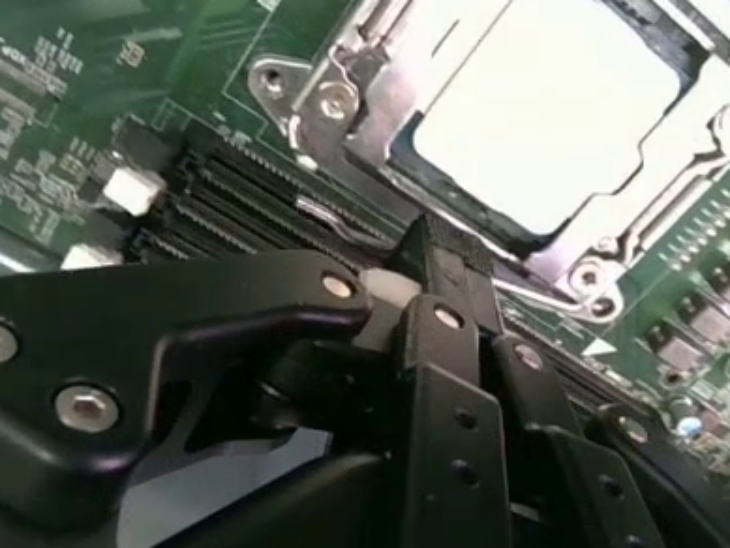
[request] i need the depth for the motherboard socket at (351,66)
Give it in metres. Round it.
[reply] 0.15
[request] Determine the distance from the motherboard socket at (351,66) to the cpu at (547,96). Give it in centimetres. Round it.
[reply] 4
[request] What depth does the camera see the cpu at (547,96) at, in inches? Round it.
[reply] 6
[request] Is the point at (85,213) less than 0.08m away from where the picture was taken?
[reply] No.
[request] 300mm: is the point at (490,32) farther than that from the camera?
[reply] No.
